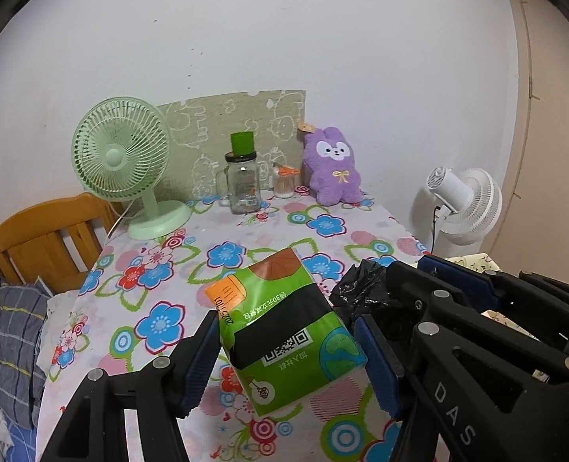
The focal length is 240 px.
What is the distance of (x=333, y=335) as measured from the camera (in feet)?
0.311

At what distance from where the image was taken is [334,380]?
0.271 ft

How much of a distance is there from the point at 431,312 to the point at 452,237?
0.796 metres

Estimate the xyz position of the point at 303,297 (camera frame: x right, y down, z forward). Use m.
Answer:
(0.009, 0.031, 0.109)

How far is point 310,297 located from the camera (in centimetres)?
10.9

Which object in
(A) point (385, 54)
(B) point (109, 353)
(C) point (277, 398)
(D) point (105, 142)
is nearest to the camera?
(C) point (277, 398)

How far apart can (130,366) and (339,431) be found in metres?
0.270

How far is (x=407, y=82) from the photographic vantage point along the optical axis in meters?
0.593

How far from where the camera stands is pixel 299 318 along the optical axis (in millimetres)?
102

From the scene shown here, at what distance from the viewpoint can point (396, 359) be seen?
67 millimetres

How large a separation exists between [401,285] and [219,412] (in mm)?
227

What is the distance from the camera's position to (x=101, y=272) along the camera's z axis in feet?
1.298

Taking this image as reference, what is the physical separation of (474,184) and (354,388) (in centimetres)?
77.4

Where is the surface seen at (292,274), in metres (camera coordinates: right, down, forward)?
(0.004, 0.022, 0.118)

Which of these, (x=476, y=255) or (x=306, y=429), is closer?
(x=306, y=429)

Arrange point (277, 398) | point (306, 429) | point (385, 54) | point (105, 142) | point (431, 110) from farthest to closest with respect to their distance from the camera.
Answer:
point (431, 110) > point (385, 54) > point (105, 142) > point (306, 429) > point (277, 398)

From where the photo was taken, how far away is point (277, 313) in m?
0.106

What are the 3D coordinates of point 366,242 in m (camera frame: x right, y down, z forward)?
(0.162, 0.021, 0.460)

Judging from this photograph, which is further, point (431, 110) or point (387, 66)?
point (431, 110)

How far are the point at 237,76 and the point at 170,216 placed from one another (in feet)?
1.286

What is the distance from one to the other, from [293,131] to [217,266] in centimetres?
42.6

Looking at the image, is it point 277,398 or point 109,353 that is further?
point 109,353

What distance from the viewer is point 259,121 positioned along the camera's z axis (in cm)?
60.0
